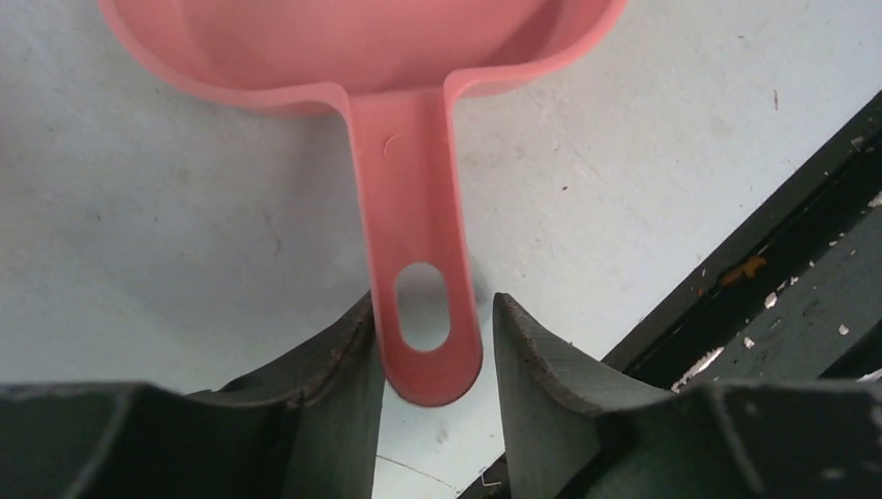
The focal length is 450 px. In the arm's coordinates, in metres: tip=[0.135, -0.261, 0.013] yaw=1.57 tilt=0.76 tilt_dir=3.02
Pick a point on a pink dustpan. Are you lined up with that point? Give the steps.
Pink dustpan: pixel (378, 59)
Where the gripper would land if it went straight down: (438, 304)
Gap right in the image ≈ -0.018 m
Gap up in the image ≈ 0.080 m
Image right, in the arm's axes = (cos(yaw), sin(yaw)) = (cos(1.57), sin(1.57)) = (0.001, 1.000)
Image up, in the arm's axes = (-sin(yaw), cos(yaw)) = (-1.000, 0.001)
Move = gap right × image right + gap up × image up = -0.018 × (0.001, 1.000) + 0.080 × (-1.000, 0.001) = (-0.080, -0.018) m
New position = tip + move = (0.135, -0.261) + (-0.080, -0.018) = (0.055, -0.279) m
Length of the move = √((-0.080)² + (-0.018)²) = 0.082 m
Lined up (within 0.02 m)? 0.082 ≥ 0.02, so no
